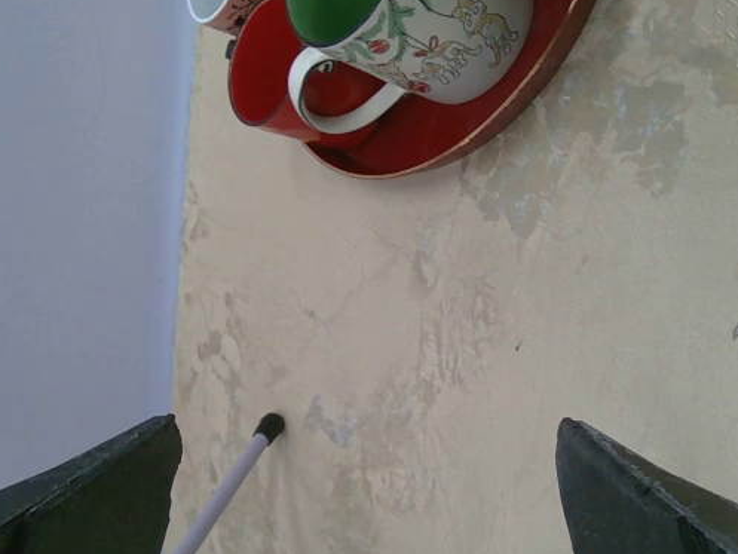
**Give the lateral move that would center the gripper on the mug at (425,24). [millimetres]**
right 21

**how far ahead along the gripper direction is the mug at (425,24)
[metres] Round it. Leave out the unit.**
0.26

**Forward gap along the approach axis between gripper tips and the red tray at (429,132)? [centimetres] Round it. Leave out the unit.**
30

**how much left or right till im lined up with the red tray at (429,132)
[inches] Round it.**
right 1

